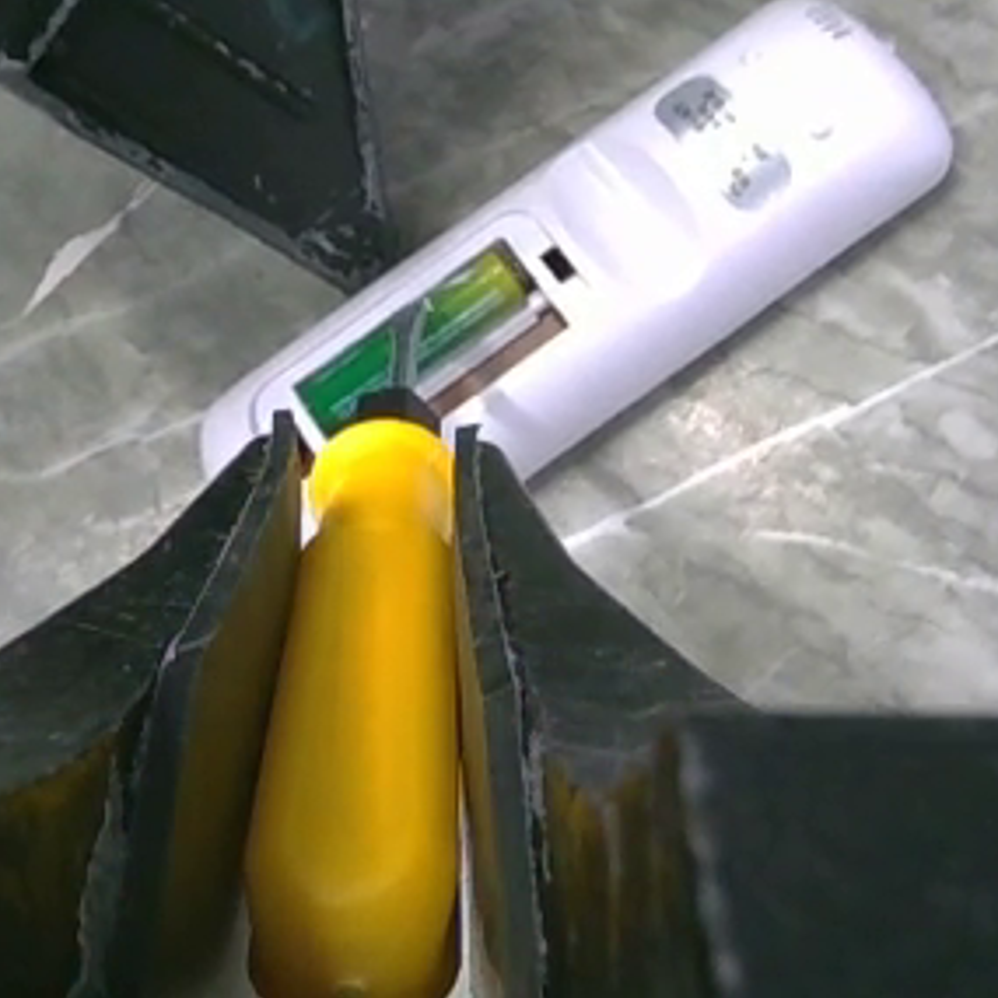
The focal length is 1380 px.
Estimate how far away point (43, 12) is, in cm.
20.6
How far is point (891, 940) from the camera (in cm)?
3.1
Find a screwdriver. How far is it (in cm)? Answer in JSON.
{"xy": [355, 817], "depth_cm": 9.8}
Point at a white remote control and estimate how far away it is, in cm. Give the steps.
Location: (793, 138)
Edge pixels: (505, 195), (646, 395)
Span in the image = √((646 - 505)² + (395 - 195)²) = 245 px
True span ≈ 4.3 cm
Distance = focal length · true span / span in the image = 1380 · 4.3 / 245 = 24.2 cm
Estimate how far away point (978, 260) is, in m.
0.237
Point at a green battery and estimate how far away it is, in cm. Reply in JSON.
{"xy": [488, 292], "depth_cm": 23.8}
